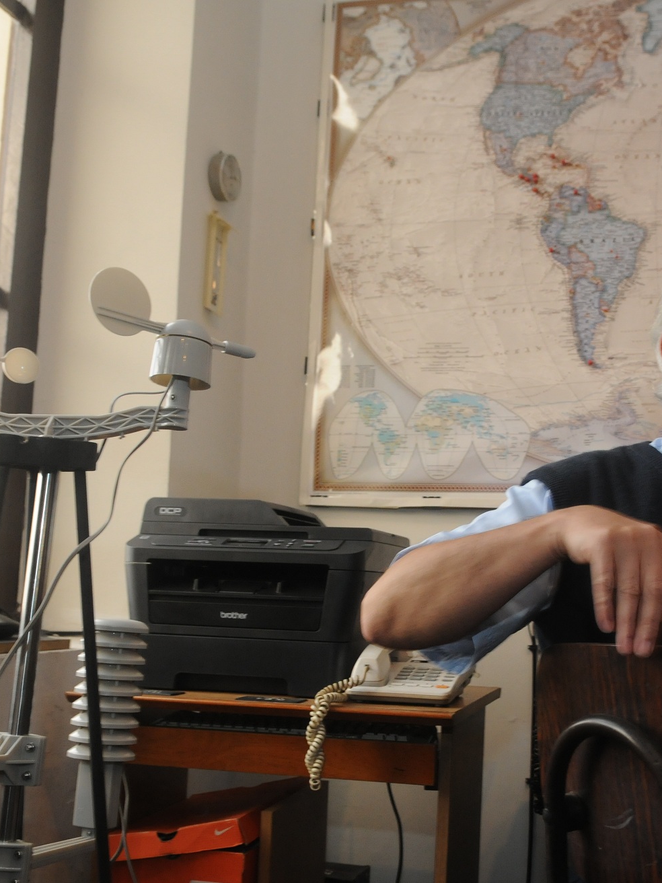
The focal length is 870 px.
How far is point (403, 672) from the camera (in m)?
1.541
